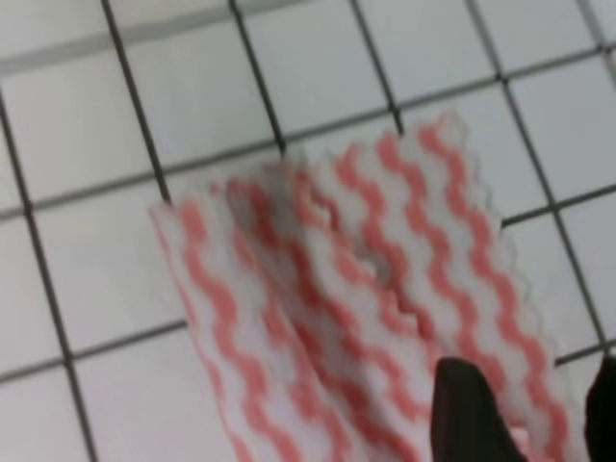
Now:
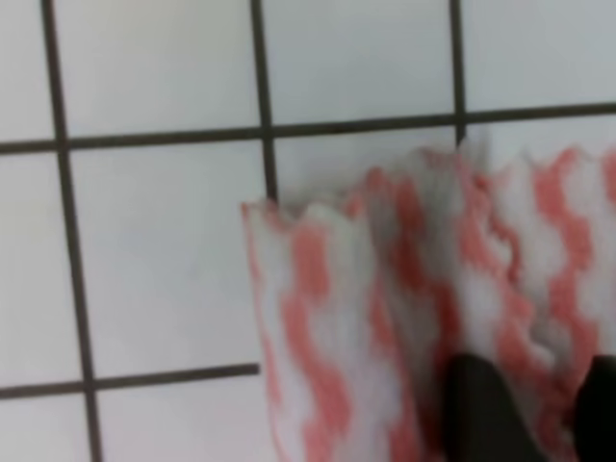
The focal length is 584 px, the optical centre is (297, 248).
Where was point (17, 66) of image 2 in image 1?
out of view
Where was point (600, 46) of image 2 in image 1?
[328, 65]
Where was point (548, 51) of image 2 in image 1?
[296, 75]
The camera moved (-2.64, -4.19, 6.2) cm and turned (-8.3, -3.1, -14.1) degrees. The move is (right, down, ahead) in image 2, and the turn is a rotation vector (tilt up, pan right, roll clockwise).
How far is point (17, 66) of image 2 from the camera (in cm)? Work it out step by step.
Same point in image 1: out of view, so can't triangulate
Depth by eye ~ 12.0 cm
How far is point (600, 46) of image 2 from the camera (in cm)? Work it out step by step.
Same point in image 1: (328, 65)
Lens distortion: small
Corrected for the turn = (328, 65) rotated by (8.3, 3.1, 14.1) degrees = (420, -15)
Shift in x = 420 - 600 = -180 px
Pixels from centre = 420 - 297 = 123 px
Depth = (focal length * move right - pixels from centre * move ahead) / shift = (584 * (-2.64) - 123 * 6.2) / (-180) = (-1541.76 - 762.6) / (-180) = -2304.36 / (-180) = 12.8 cm
